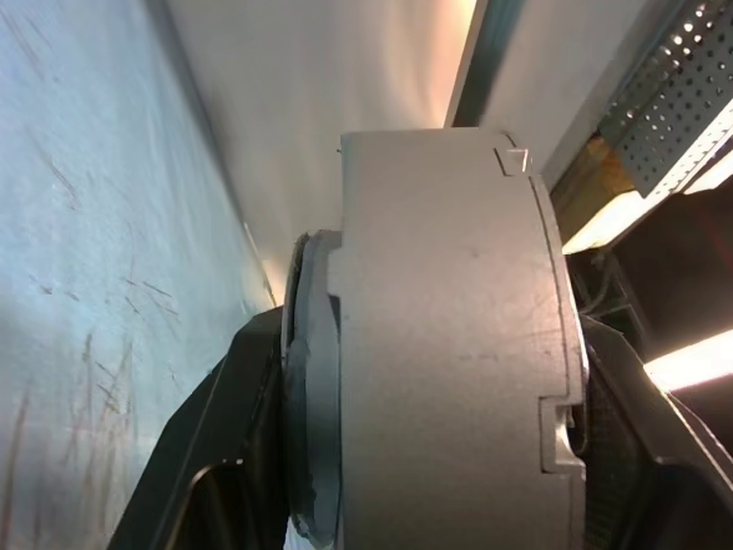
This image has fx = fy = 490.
is the spot at pixel (416, 460) nearer to camera compared to the spot at pixel (45, 23) Yes.
The spot at pixel (506, 101) — depth? 82.4 centimetres.
When you look at this photo, can you tell me which of the two, the spot at pixel (52, 334) or the spot at pixel (612, 207), is positioned farther away from the camera that took it? The spot at pixel (612, 207).
I want to know how far the spot at pixel (490, 513) is from the camera. 6.2 centimetres.
Estimate depth: the spot at pixel (499, 91). 81.7 centimetres.
